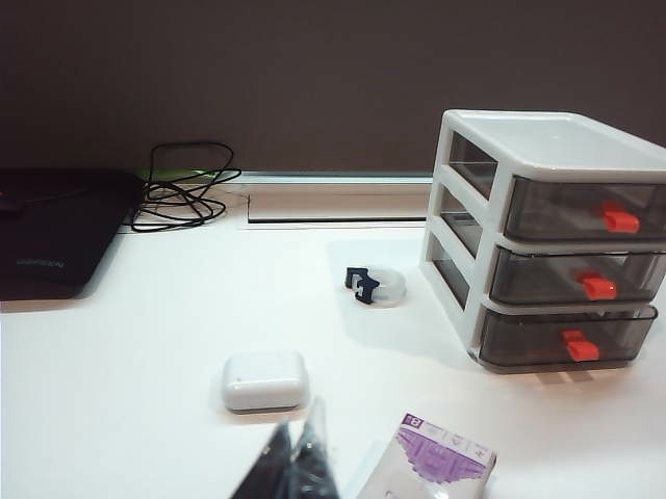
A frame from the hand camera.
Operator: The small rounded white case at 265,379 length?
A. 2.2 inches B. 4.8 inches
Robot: A. 2.2 inches
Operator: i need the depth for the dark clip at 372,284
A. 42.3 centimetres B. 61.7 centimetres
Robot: A. 42.3 centimetres
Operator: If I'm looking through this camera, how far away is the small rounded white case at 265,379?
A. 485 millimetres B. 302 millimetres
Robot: B. 302 millimetres
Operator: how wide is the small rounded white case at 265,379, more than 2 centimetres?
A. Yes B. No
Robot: A. Yes
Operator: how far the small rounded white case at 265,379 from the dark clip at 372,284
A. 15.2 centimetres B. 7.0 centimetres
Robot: A. 15.2 centimetres
